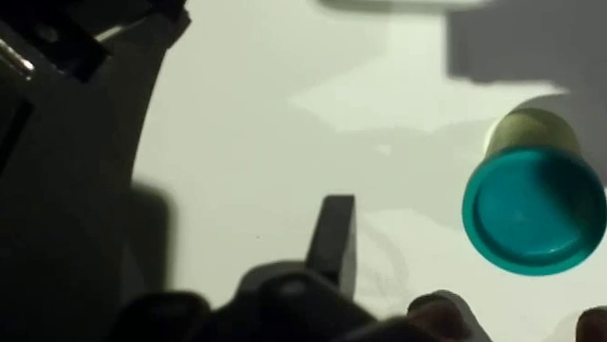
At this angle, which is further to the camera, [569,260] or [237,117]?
[237,117]

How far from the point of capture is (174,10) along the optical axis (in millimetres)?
297

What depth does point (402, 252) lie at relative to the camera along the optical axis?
32.0 cm

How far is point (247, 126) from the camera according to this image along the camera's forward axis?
314 millimetres

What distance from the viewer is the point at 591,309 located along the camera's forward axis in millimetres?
302

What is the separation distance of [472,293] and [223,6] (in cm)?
17.4

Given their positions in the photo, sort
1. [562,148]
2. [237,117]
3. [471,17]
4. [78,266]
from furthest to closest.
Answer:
[78,266]
[237,117]
[471,17]
[562,148]

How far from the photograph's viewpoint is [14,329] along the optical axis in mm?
426

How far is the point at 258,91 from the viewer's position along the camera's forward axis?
0.304 metres

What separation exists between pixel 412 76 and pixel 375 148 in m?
0.039

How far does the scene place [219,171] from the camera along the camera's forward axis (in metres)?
0.330

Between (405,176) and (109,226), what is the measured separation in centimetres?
15.9

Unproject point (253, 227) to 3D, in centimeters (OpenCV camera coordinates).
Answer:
(-2.3, 2.7, 33.9)

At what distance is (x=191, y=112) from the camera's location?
319 mm

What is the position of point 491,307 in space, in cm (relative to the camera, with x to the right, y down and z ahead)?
(9.0, 6.6, 31.9)

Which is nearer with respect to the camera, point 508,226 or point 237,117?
point 508,226

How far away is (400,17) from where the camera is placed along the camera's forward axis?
268 millimetres

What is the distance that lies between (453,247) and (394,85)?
83 millimetres

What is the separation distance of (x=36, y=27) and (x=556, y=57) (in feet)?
0.630

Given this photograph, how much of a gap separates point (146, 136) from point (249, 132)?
0.169 feet

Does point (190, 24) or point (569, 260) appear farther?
point (190, 24)

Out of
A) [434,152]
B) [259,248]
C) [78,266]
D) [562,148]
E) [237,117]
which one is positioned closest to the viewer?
[562,148]

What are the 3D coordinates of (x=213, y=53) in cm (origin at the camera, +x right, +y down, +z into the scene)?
(-3.9, -5.2, 30.2)
